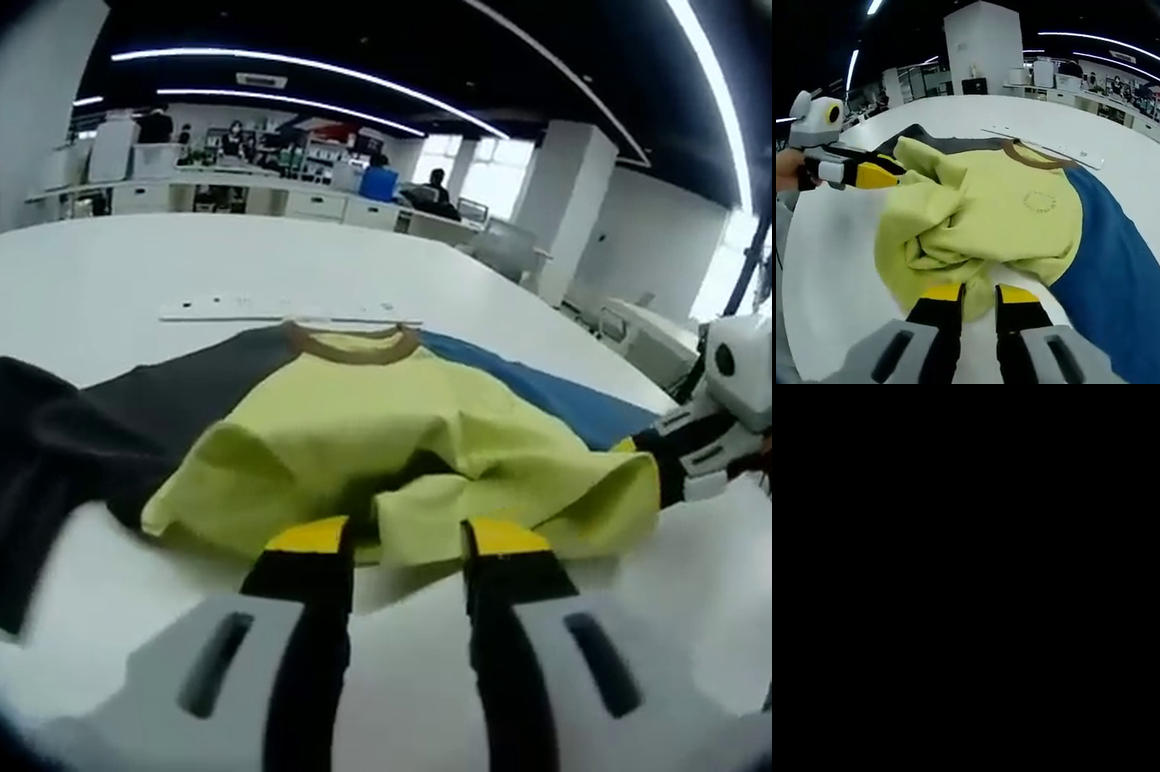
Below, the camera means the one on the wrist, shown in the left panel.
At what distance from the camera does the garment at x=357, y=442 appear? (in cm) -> 13.1cm
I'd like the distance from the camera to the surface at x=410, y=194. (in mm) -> 2323mm
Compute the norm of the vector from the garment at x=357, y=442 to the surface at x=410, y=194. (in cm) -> 266.6cm
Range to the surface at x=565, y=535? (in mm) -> 145mm
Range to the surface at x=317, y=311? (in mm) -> 350mm
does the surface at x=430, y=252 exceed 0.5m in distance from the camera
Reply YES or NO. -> YES
